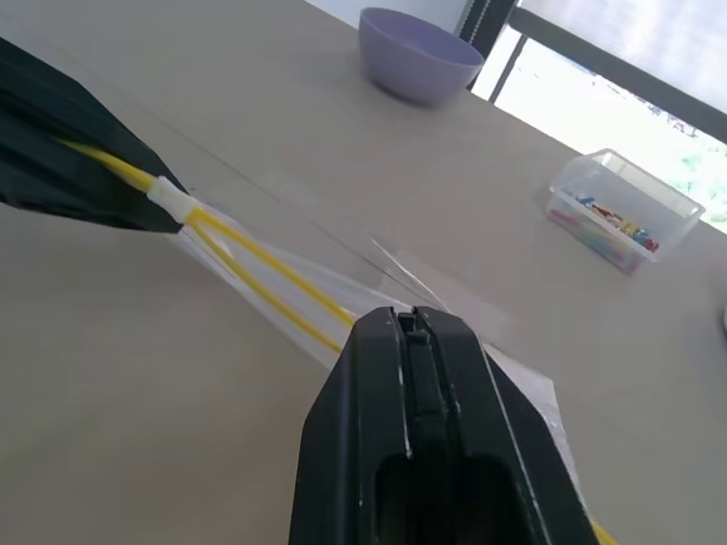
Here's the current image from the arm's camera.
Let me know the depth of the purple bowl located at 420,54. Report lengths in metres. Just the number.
0.451
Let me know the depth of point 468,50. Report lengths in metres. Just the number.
0.527
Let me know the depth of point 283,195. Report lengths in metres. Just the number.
0.305
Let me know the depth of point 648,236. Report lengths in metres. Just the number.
0.423
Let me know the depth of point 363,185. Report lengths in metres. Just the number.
0.349
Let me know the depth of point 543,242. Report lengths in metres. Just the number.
0.380
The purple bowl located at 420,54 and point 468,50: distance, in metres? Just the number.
0.103
